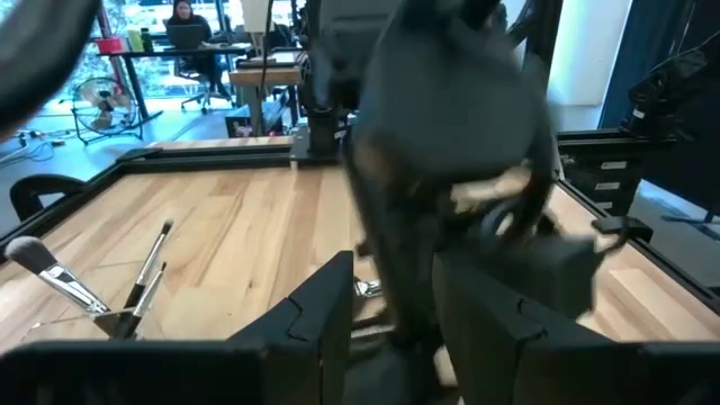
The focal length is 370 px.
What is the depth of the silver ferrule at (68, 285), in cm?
24.2
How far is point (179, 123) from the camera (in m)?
3.675
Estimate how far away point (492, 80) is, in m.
0.125
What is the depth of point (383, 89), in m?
0.122
